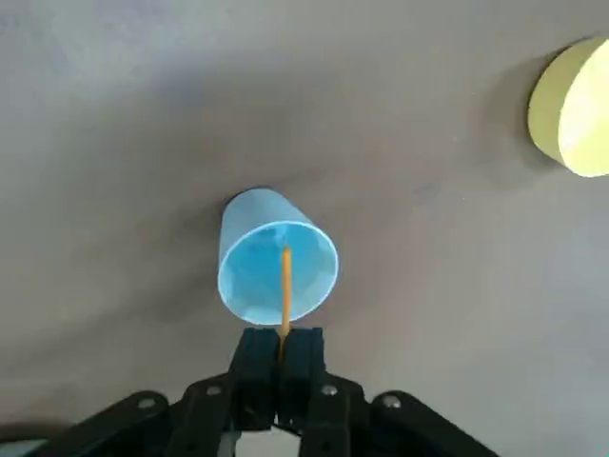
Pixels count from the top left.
- camera range gap point column 110, row 401 over point column 13, row 225: 8.2 centimetres.
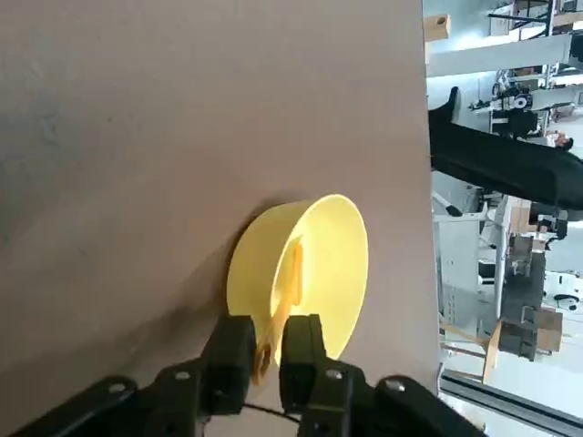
- camera range gap point column 549, row 81 over point column 95, row 133: 454.9 centimetres.
